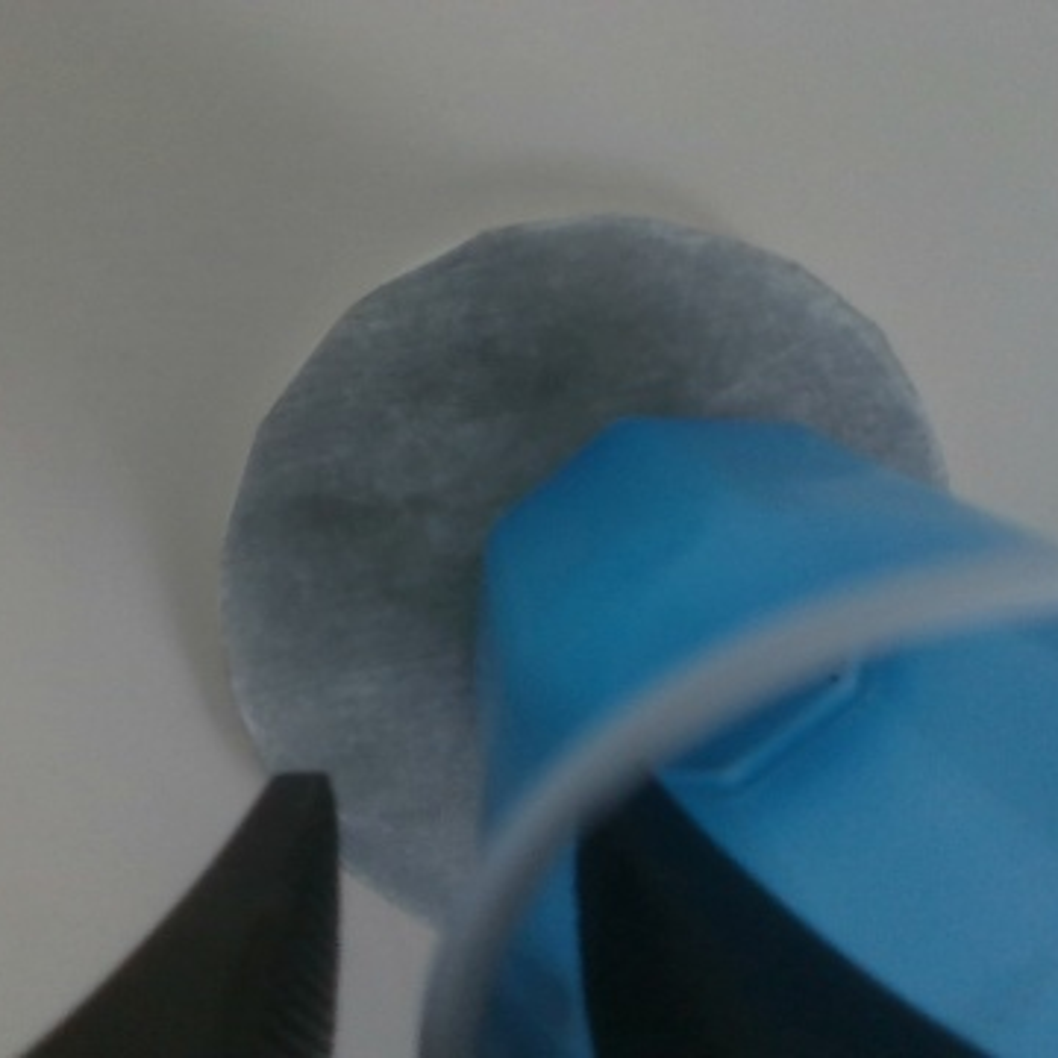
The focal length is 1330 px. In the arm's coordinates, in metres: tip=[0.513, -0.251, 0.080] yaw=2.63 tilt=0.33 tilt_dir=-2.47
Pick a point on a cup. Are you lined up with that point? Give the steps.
Cup: pixel (900, 706)
Spot straight below the gripper: (431, 753)
Offset right in the image ≈ 0.056 m
Offset up in the image ≈ 0.002 m
Image right, in the arm's axes = (cos(yaw), sin(yaw)) = (cos(2.63), sin(2.63)) = (-0.872, 0.490)
Image up, in the arm's axes = (-sin(yaw), cos(yaw)) = (-0.490, -0.872)
Move = offset right × image right + offset up × image up = 0.056 × (-0.872, 0.490) + 0.002 × (-0.490, -0.872) = (-0.050, 0.026) m
Goal = tip + move = (0.513, -0.251) + (-0.050, 0.026) = (0.463, -0.225) m
Length of the move = √((-0.050)² + 0.026²) = 0.056 m
Lined up (within 0.02 m)? 0.056 ≥ 0.02, so no
